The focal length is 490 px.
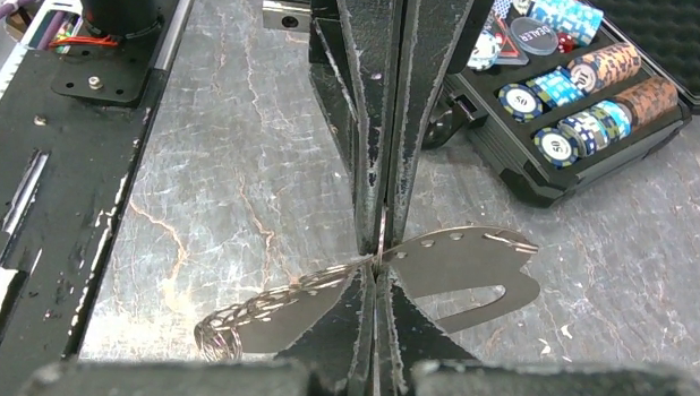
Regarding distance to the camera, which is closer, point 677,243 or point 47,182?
point 47,182

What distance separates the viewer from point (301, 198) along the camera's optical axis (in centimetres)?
41.0

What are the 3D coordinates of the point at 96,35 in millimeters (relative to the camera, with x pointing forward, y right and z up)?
(459, -226, 145)

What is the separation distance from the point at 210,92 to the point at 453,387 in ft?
1.510

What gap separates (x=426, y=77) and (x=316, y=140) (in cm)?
31.5

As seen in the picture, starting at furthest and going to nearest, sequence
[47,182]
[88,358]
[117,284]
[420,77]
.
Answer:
[47,182] → [117,284] → [88,358] → [420,77]

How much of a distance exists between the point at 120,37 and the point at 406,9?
1.338 ft

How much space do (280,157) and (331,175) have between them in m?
0.047

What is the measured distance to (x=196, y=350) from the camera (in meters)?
0.334

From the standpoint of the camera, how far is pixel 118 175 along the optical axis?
0.399 meters

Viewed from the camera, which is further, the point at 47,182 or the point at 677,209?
the point at 677,209

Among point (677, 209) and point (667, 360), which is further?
point (677, 209)

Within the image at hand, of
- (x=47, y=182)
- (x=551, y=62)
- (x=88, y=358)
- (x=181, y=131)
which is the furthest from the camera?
(x=551, y=62)

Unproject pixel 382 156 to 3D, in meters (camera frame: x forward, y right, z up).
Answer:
(0.140, 0.009, 0.012)

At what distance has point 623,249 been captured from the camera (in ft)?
1.384

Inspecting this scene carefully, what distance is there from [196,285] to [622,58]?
0.434 m

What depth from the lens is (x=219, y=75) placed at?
472 millimetres

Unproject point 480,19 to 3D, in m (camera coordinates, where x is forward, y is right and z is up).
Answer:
(0.171, 0.046, 0.062)

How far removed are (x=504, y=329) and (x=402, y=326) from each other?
1.002ft

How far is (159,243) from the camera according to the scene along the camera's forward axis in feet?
1.223

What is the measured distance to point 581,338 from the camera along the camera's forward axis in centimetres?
37.0

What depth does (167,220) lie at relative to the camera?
384 mm

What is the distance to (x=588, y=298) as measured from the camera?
15.39 inches
